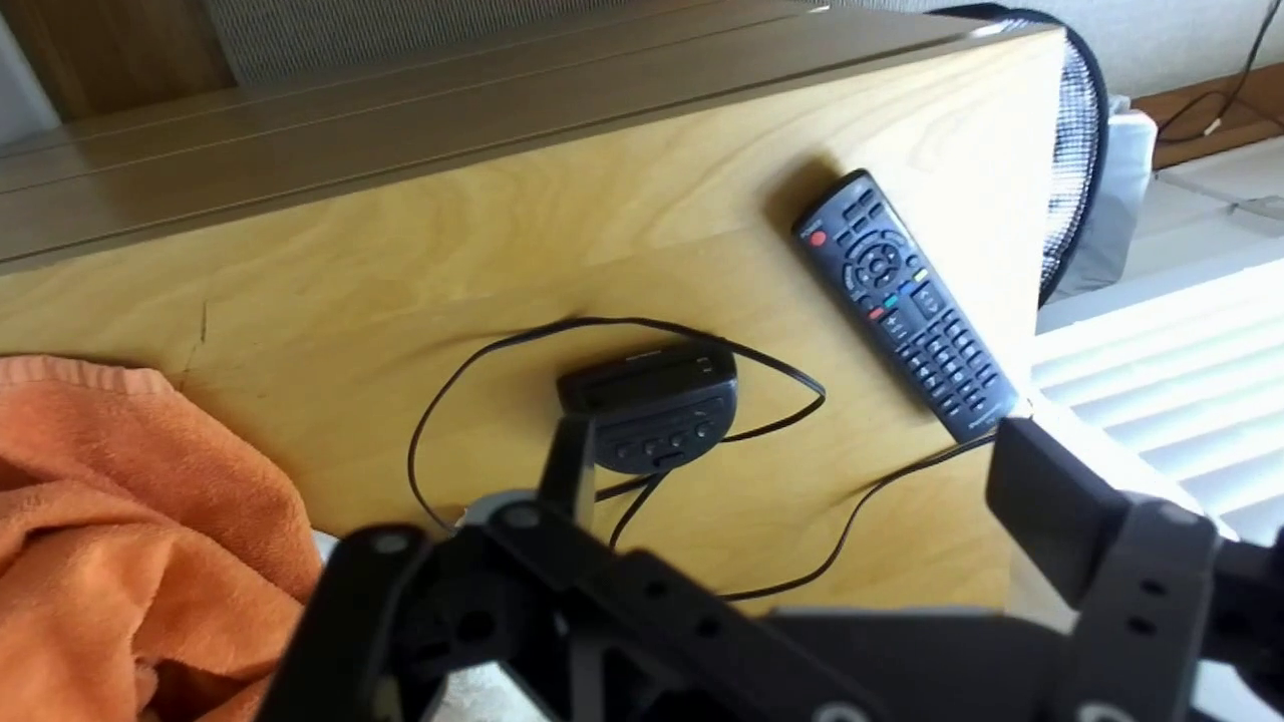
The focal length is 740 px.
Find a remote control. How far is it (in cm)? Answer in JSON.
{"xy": [907, 308], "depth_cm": 42.0}
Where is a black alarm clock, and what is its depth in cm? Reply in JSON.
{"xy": [651, 392], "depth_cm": 40.0}
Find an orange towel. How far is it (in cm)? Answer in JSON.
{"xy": [151, 519], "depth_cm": 35.7}
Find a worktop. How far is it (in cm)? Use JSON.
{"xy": [332, 267], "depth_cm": 35.9}
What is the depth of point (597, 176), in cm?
36.8
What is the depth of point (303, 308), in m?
0.36
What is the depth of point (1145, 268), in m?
1.05
